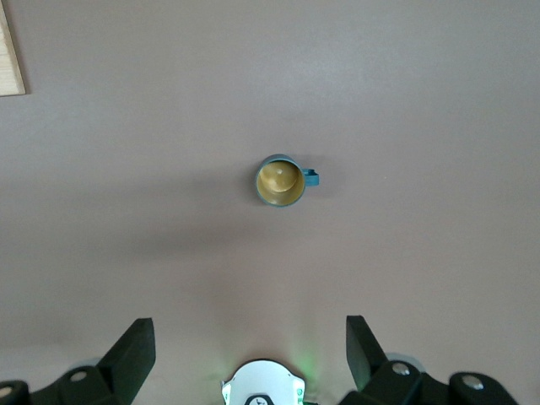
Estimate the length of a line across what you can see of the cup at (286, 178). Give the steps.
Real size ≈ 8.9 cm
Edges: (273, 205), (295, 162)
Apparent size = √((295 − 273)² + (205 − 162)²) = 48 px
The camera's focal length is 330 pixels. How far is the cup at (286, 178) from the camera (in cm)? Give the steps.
Distance = focal length × real size / apparent size = 330 × 8.9 / 48 = 61.2 cm
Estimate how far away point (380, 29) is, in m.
0.554
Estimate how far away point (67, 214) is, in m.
0.646
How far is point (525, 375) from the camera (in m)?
0.738
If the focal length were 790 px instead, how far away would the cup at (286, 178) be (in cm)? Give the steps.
Distance = focal length × real size / apparent size = 790 × 8.9 / 48 = 146.5 cm
